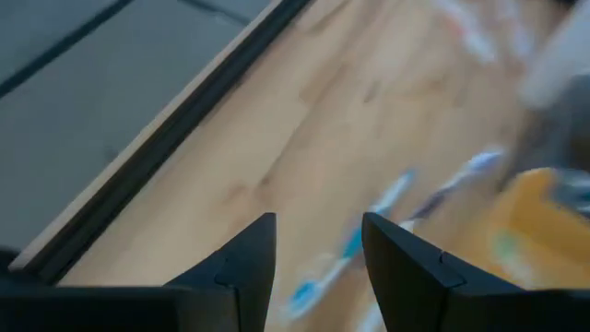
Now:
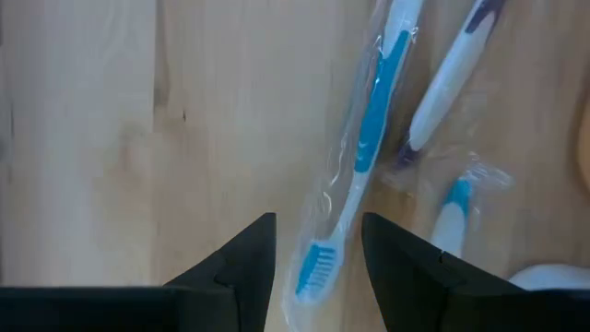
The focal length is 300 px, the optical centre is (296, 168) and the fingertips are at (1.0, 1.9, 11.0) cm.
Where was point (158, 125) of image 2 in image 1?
[258, 194]
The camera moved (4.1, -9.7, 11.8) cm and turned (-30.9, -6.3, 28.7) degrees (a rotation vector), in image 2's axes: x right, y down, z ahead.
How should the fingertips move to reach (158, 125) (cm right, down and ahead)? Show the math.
Match in image 1: (258, 194)
Lens distortion: small
Corrected for the turn = (258, 194) rotated by (30.9, 6.3, -28.7) degrees = (264, 39)
Parallax in x = 264 - 158 = 106 px
Pixels from centre = 264 - 296 = -32 px
Depth = (focal length * move right - pixels from centre * move ahead) / parallax = (300 * 4.1 - (-32) * 11.8) / 106 = (1230 - (-377.6)) / 106 = 1607.6 / 106 = 15.2 cm
Right of the camera = (x - centre x) * depth / focal length = (158 - 296) * 15.2 / 300 = -7.0 cm
Down from the camera = (y - centre y) * depth / focal length = (125 - 168) * 15.2 / 300 = -2.2 cm
From the fingertips = (right, down, depth) - fingertips = (-7.0, -2.2, 15.2) - (1.0, 1.9, 11.0) = (-8.0, -4.1, 4.2) cm
Between the fingers? no
